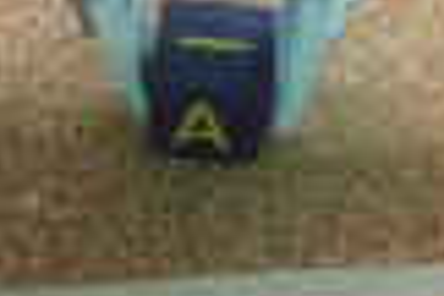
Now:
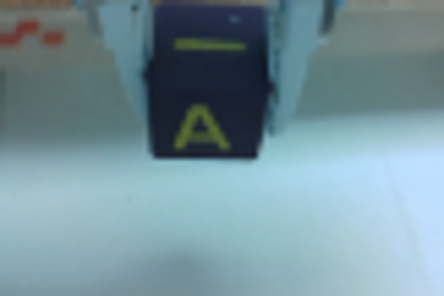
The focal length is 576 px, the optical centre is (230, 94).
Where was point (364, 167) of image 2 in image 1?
out of view
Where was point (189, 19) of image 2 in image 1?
moved
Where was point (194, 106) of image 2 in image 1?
moved
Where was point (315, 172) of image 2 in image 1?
out of view
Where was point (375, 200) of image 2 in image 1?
out of view
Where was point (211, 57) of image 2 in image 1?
moved
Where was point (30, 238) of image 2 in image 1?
out of view
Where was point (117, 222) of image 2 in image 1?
out of view
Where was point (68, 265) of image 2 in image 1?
out of view
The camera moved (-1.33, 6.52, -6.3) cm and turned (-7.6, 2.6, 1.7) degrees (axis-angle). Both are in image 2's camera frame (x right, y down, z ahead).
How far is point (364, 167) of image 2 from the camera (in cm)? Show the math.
In image 1: out of view, so can't triangulate
Depth by eye ≈ 32.0 cm
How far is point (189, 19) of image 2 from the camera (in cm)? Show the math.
In image 1: it moved, so can't triangulate
Depth by eye ≈ 17.5 cm
